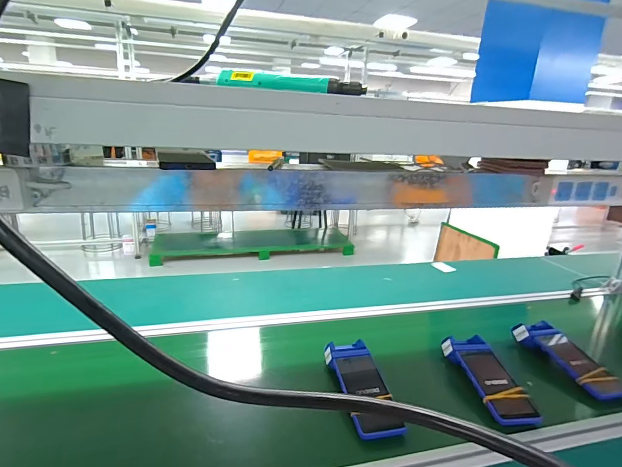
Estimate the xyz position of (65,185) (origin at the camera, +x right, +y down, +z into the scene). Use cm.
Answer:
(-32.9, -6.4, 48.0)

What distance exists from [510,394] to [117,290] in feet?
3.096

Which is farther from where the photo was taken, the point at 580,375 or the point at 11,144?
the point at 580,375

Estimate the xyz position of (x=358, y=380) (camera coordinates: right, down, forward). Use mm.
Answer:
(88, 272, 673)

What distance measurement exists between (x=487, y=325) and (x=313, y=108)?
3.666 feet

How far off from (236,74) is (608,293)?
4.385ft

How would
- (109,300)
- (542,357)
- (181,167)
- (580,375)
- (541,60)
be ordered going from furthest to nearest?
(541,60) > (109,300) > (542,357) > (580,375) > (181,167)

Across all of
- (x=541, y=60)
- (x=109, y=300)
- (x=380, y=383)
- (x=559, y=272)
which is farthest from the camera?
(x=541, y=60)

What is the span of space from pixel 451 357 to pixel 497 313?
1.785 ft

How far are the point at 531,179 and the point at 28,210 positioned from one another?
2.649ft

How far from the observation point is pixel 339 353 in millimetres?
716

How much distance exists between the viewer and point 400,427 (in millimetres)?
585

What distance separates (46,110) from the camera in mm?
314

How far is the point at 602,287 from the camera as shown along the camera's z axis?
1.205m

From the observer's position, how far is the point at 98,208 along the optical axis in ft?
1.586

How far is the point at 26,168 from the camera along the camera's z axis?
45.3 cm

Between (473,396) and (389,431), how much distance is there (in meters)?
0.221

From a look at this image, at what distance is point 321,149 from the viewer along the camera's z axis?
529 mm

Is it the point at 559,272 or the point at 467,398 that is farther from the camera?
the point at 559,272

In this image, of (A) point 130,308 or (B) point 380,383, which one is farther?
(A) point 130,308

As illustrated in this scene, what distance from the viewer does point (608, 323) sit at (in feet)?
4.004

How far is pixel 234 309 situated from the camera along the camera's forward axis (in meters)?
1.106

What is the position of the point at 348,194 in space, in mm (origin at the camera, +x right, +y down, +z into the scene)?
(61, -64, 590)
